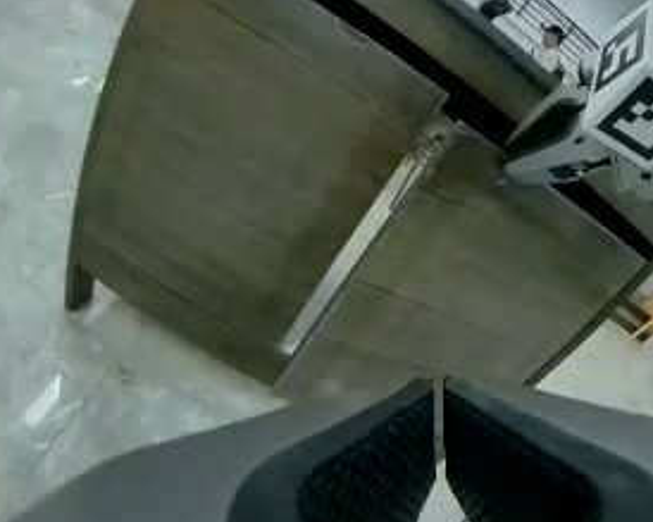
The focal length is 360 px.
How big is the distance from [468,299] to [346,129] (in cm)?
27.8

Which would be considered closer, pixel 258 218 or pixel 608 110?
pixel 608 110

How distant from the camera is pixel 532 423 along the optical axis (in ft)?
0.238

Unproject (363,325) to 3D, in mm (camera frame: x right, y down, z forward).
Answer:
(51, 93, 524)

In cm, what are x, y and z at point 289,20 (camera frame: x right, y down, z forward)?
(-5.3, -25.5, 34.6)

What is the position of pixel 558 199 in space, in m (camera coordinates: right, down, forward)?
(0.278, -0.070, 0.371)

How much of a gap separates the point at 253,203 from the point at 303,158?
9.3 centimetres

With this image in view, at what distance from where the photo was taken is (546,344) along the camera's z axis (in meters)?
0.495

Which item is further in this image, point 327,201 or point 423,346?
point 423,346

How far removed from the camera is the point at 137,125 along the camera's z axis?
45.1 centimetres

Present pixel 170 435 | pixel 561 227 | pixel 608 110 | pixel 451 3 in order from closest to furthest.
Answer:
pixel 608 110, pixel 451 3, pixel 561 227, pixel 170 435

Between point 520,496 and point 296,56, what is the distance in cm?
41.4

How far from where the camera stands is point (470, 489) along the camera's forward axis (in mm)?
94

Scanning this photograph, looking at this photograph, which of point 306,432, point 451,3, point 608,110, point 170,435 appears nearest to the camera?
point 306,432

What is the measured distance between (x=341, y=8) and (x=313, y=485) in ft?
1.353

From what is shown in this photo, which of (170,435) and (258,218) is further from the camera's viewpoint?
(170,435)

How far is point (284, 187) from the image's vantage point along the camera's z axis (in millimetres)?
450

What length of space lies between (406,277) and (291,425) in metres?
0.398

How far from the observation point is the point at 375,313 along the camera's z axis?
1.673 ft

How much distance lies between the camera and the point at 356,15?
0.336m

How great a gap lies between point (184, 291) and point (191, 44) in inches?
14.02

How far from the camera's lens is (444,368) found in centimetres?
54.7

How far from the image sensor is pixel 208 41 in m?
0.378
